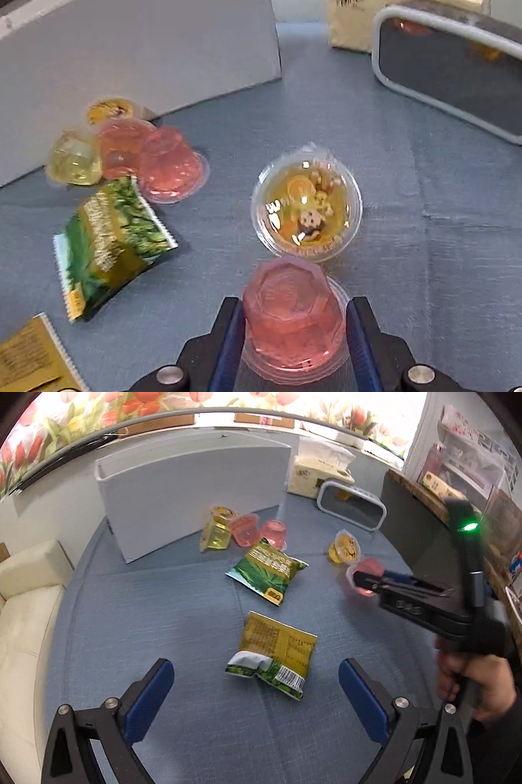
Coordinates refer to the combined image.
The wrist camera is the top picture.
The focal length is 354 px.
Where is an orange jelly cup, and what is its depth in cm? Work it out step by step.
Position in the image: (308, 210)
Endpoints: (264, 245), (347, 168)
Size in the image = √((347 − 264)² + (245 − 168)²) = 113 px
Physical size ≈ 4.8 cm
Depth = focal length × physical size / size in the image = 354 × 4.8 / 113 = 15.0 cm
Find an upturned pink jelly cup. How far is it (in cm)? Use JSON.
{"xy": [292, 317], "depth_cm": 10.8}
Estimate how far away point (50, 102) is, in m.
0.21
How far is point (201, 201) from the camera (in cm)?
20.1
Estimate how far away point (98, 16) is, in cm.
18.5
